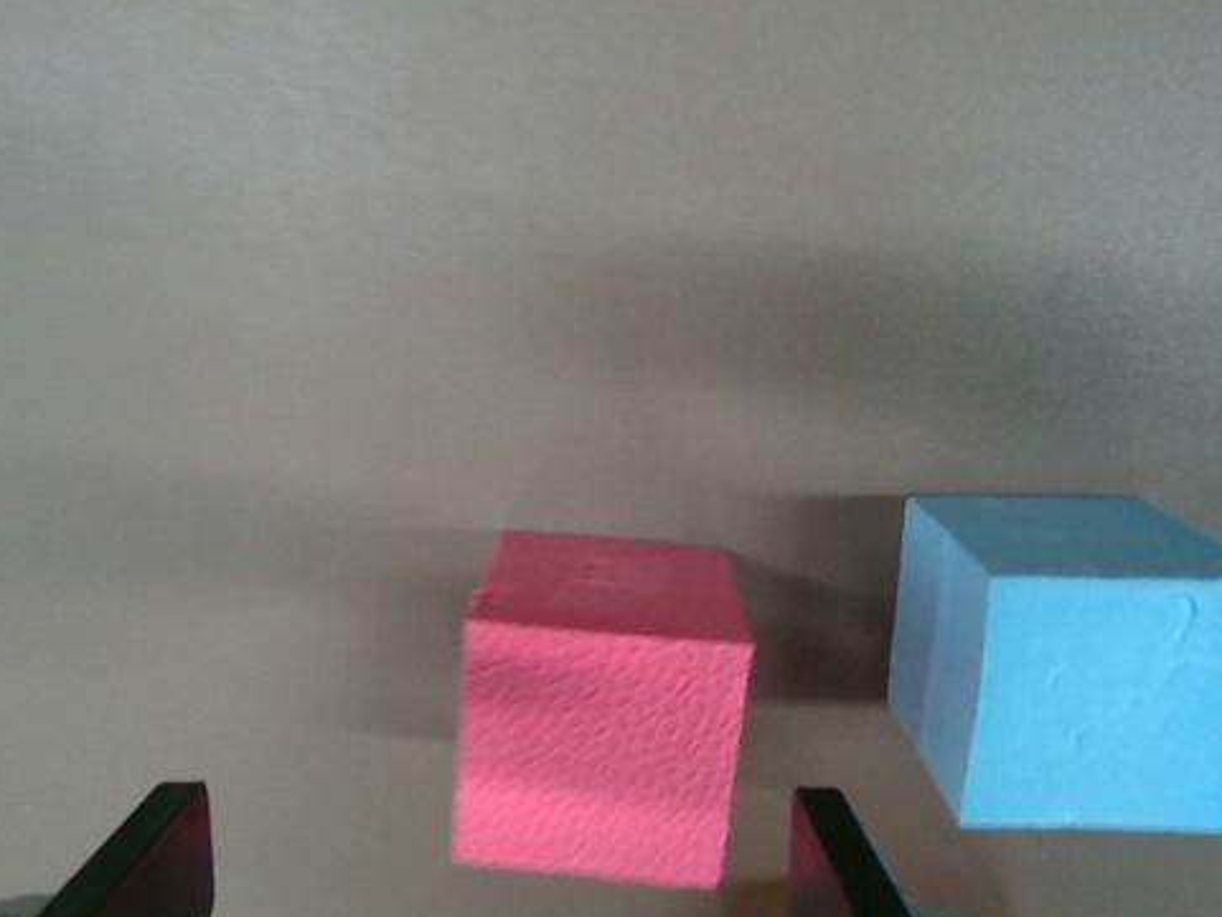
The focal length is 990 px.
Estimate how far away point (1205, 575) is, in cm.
20.4
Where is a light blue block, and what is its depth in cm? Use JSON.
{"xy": [1086, 664], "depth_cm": 20.5}
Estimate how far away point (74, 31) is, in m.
0.235
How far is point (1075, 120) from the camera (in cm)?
23.3
